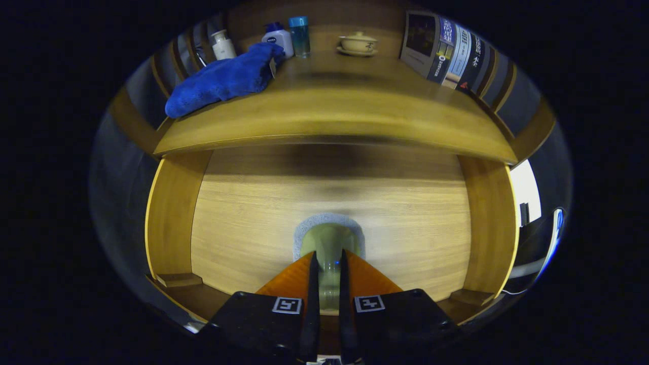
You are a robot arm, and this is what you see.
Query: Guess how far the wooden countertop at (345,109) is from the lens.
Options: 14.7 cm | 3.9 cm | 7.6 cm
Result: 14.7 cm
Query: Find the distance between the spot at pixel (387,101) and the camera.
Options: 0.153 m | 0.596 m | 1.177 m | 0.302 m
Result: 0.153 m
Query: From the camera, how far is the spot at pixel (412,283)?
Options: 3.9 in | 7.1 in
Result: 7.1 in
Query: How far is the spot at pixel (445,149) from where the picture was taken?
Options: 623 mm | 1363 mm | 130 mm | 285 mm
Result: 130 mm
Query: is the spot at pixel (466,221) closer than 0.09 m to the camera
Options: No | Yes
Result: No
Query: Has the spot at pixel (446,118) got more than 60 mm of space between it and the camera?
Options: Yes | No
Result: Yes
